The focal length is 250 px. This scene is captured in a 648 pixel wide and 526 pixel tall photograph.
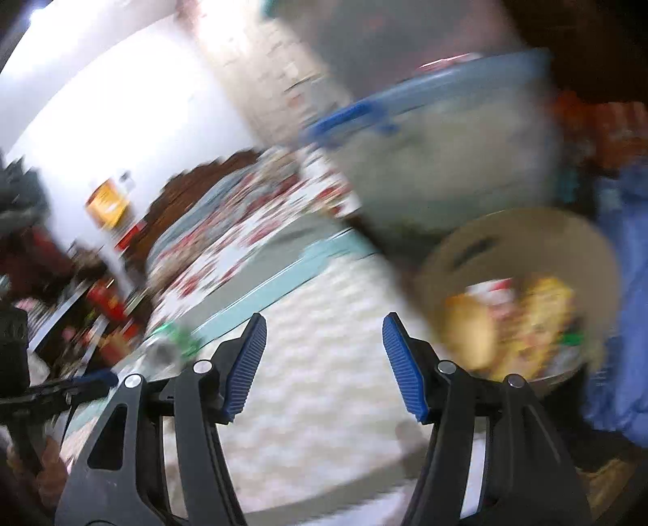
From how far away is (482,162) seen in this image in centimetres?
23.1

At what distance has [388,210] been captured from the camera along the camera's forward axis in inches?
17.74

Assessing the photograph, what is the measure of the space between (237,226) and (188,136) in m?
1.433

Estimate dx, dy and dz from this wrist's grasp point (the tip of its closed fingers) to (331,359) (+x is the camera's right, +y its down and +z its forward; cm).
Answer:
(0.6, 5.8, 9.5)

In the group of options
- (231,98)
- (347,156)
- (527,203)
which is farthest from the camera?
(231,98)

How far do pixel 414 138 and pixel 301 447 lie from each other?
1.153 ft

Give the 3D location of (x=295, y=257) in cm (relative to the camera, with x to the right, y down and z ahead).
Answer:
(-5.1, -0.5, 45.4)

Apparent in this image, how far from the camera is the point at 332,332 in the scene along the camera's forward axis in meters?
0.253

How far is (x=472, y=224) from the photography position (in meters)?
0.265

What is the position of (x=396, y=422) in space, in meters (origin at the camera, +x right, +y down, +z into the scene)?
(0.051, 0.114, 0.143)

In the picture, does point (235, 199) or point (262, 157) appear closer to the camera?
point (235, 199)

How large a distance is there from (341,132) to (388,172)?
96mm

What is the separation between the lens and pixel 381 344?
0.207 m

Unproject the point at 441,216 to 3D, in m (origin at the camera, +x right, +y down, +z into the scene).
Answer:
(0.178, -0.067, 0.346)

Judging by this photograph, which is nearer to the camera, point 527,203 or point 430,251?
point 527,203

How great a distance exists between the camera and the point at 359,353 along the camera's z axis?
21.2 centimetres

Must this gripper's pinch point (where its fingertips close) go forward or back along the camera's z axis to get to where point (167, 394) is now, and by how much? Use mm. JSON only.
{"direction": "back", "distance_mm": 59}

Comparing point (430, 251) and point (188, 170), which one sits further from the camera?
point (188, 170)

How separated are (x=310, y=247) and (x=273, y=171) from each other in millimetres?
1206

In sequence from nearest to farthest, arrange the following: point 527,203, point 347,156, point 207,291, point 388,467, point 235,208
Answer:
point 388,467 < point 527,203 < point 347,156 < point 207,291 < point 235,208

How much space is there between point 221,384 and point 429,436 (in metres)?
0.133

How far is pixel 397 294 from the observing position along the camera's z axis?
245 mm

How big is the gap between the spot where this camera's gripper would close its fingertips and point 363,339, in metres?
0.106

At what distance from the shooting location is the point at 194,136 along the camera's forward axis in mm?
2034

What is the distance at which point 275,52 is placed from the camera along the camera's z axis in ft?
3.744

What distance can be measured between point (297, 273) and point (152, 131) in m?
2.531

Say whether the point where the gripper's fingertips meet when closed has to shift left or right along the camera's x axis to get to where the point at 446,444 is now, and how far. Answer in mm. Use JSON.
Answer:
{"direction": "right", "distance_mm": 28}
